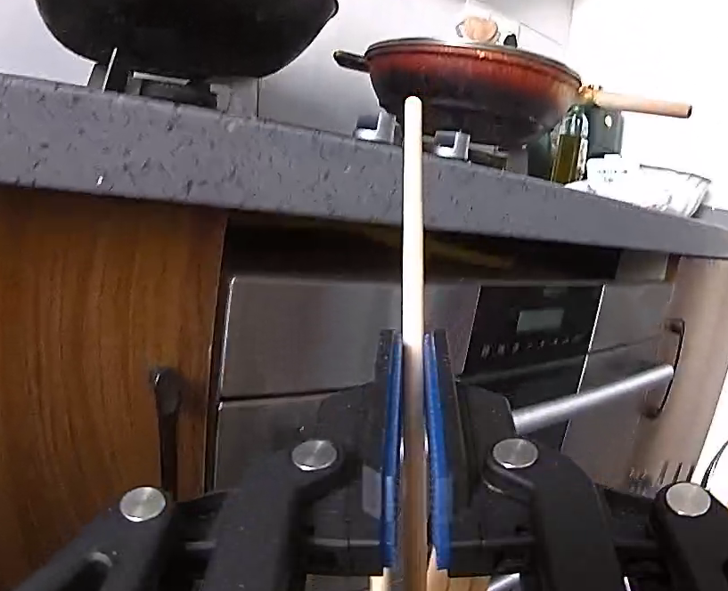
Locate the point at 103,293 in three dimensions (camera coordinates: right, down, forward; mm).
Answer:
(-131, 2, 256)

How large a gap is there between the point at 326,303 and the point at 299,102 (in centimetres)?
63.8

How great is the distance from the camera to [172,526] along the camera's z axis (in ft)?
0.235

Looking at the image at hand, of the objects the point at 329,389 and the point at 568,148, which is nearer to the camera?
the point at 329,389

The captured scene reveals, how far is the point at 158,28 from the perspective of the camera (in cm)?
41.4

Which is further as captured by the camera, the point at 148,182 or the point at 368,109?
the point at 368,109

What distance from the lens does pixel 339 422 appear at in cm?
9.6

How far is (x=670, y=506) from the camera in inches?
2.62

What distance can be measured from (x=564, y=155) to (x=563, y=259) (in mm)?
461

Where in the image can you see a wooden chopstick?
(412, 256)

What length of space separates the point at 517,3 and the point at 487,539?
1.284 meters

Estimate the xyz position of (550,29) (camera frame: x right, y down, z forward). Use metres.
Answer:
(0.455, -0.645, 1.175)

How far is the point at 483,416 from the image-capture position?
95 millimetres

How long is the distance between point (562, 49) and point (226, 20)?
42.02 inches

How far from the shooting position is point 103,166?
0.214 meters

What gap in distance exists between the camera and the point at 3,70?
60.1 cm

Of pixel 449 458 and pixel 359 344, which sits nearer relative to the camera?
pixel 449 458

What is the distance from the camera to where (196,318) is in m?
0.290
